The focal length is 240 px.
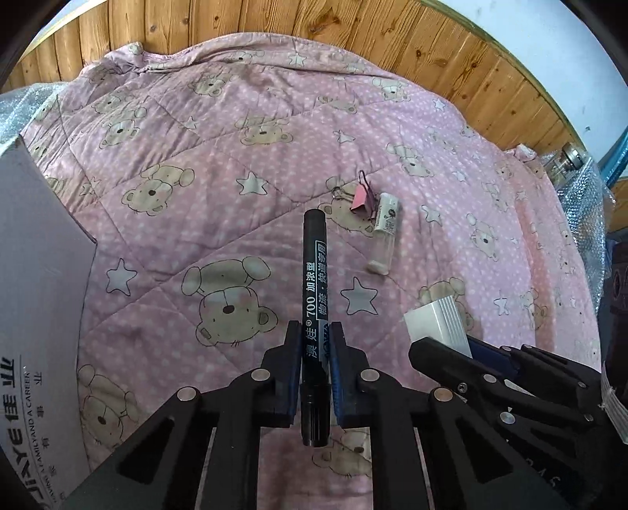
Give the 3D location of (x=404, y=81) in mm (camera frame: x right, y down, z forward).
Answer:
(156, -321, 306)

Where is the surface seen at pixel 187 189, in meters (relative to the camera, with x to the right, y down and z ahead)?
(-0.106, -0.064, 0.175)

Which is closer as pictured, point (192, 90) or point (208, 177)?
point (208, 177)

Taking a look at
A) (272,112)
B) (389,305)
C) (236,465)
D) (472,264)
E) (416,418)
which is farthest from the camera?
(272,112)

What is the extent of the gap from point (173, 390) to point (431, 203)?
0.927 feet

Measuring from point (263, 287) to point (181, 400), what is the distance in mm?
101

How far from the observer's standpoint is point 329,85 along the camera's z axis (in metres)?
0.284

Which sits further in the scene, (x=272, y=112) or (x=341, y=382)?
(x=272, y=112)

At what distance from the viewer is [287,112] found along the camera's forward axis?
246mm

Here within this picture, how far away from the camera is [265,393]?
0.241 ft

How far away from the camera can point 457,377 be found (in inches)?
3.52

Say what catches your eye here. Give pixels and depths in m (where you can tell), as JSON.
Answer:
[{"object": "pink bear-print quilt", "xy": [236, 157], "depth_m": 0.200}, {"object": "glass jar", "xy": [565, 160]}, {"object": "black marker pen", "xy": [313, 274], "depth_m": 0.129}, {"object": "white cap", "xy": [439, 321], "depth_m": 0.112}, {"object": "white cardboard box", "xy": [39, 294]}, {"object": "pink binder clip", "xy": [362, 200], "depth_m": 0.196}]

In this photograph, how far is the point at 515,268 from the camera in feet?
0.770

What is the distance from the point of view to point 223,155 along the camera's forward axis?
0.198 m

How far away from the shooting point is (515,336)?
0.191 metres

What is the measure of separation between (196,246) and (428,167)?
0.276 m

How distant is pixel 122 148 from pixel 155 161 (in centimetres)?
6.0

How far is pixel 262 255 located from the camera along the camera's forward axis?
16.6cm
